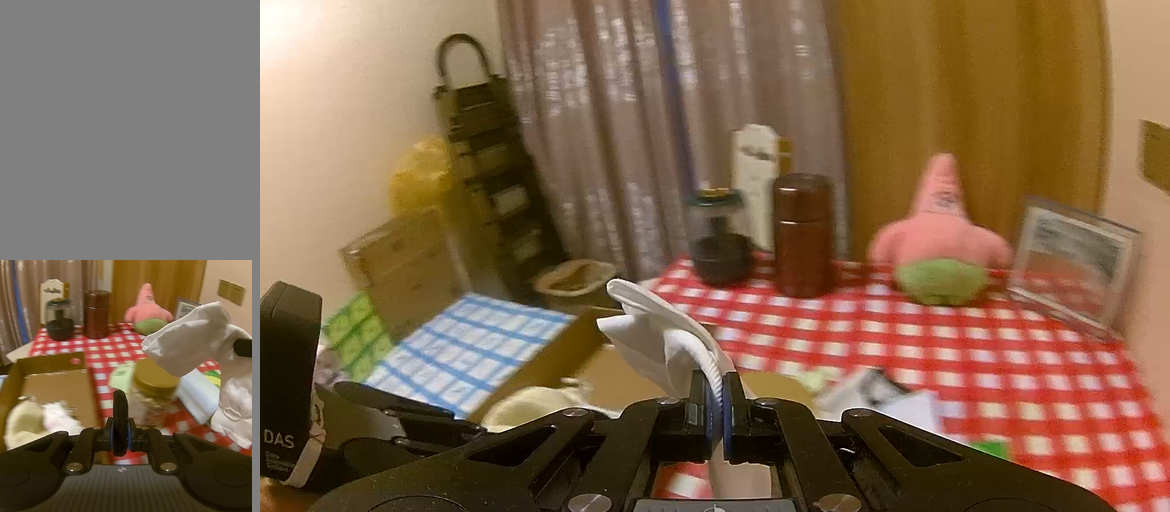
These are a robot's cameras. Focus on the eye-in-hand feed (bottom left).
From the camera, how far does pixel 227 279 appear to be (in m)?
0.53

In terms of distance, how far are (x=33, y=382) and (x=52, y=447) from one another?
1.388 ft

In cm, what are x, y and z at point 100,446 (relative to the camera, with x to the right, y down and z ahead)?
(-1.5, 3.7, 9.1)

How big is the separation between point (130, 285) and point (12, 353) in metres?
1.09

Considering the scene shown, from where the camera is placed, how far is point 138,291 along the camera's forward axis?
27.22 inches

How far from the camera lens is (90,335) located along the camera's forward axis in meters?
0.64

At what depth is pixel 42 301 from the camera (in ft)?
3.58

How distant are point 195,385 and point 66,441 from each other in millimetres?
353

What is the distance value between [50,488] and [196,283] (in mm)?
999

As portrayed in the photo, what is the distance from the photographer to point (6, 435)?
23.7 cm

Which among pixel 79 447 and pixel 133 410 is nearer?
pixel 79 447

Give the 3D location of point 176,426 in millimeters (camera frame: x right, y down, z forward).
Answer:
(123, 98, 368)

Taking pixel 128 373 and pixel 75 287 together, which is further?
pixel 75 287

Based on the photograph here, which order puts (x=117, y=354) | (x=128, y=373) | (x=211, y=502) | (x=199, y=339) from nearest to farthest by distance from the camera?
(x=211, y=502) < (x=199, y=339) < (x=128, y=373) < (x=117, y=354)

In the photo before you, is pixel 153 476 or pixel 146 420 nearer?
pixel 153 476

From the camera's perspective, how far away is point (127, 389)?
441 mm

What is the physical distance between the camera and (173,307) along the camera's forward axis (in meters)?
0.79

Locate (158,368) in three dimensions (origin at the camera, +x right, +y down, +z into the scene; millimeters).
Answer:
(62, -33, 305)

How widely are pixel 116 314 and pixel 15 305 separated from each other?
4.021 feet

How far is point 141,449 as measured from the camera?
0.09 meters

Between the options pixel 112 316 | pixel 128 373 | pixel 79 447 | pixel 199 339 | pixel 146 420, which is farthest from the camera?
pixel 112 316

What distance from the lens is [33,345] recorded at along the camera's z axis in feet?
1.88

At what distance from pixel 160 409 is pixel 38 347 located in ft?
1.73
